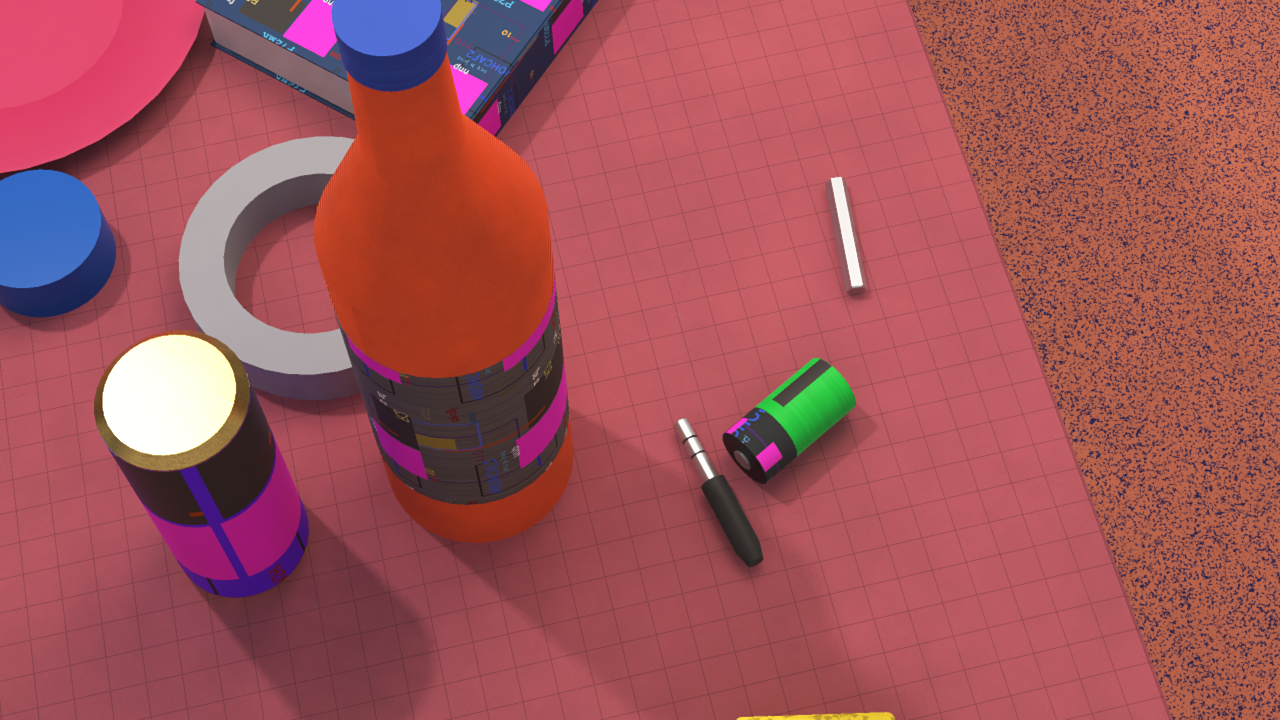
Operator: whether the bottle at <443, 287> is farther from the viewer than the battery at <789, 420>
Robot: No.
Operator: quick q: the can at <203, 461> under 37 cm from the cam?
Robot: No.
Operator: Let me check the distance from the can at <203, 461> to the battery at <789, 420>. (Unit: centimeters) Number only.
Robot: 23.7
